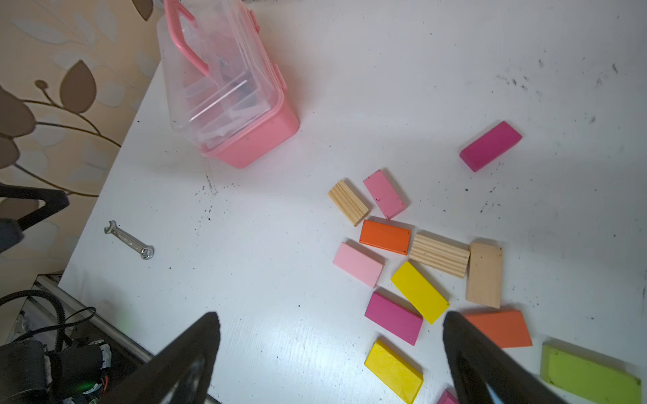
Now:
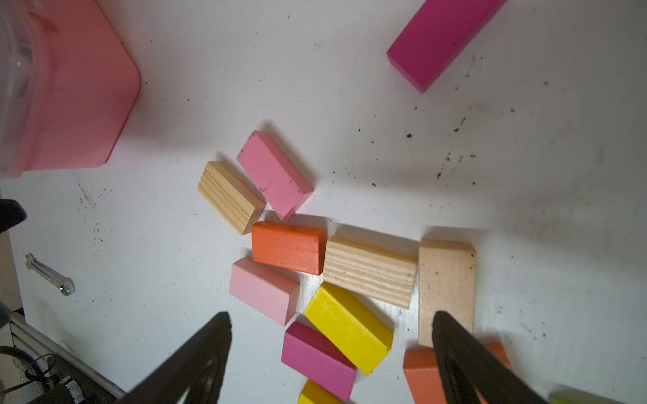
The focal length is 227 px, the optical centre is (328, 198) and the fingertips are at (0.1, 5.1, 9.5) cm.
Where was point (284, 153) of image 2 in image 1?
[391, 185]
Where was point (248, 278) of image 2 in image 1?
[353, 253]
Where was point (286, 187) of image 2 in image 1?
[394, 201]
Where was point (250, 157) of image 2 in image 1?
[374, 181]
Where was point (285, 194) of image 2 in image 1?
[392, 205]
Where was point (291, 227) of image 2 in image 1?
[391, 224]
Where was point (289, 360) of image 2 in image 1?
[371, 313]
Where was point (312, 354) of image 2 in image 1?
[391, 307]
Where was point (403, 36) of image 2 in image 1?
[468, 147]
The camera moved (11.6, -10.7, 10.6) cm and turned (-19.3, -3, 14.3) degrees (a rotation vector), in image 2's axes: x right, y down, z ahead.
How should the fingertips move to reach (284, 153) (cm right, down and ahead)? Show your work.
Match in image 1: (391, 185)
Lens distortion: small
With the camera's turn undone = (391, 185) rotated by (19.3, 3, -14.3) degrees = (395, 84)
Parallax in x = 395 - 284 = 111 px
Pixels from centre = 395 - 328 = 67 px
Depth = (focal length * move right - pixels from centre * move ahead) / parallax = (227 * 11.6 - 67 * 10.6) / 111 = (2633.2 - 710.2) / 111 = 1923 / 111 = 17.3 cm
Right of the camera: about -3.4 cm
Down from the camera: about -3.2 cm
Offset = (right, down, depth) - fingertips = (-3.4, -3.2, 17.3) - (0.1, 5.1, 9.5) = (-3.5, -8.3, 7.8) cm
If I closed now, would that point be between the fingertips? no
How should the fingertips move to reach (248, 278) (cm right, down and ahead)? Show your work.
Match in image 1: (353, 253)
Lens distortion: small
With the camera's turn undone = (353, 253) rotated by (19.3, 3, -14.3) degrees = (368, 167)
Parallax in x = 368 - 248 = 120 px
Pixels from centre = 368 - 328 = 40 px
Depth = (focal length * move right - pixels from centre * move ahead) / parallax = (227 * 11.6 - 40 * 10.6) / 120 = (2633.2 - 424) / 120 = 2209.2 / 120 = 18.4 cm
Right of the camera: about -6.5 cm
Down from the camera: about 6.1 cm
Offset = (right, down, depth) - fingertips = (-6.5, 6.1, 18.4) - (0.1, 5.1, 9.5) = (-6.6, 1.0, 8.9) cm
If I closed now, would that point be between the fingertips? no
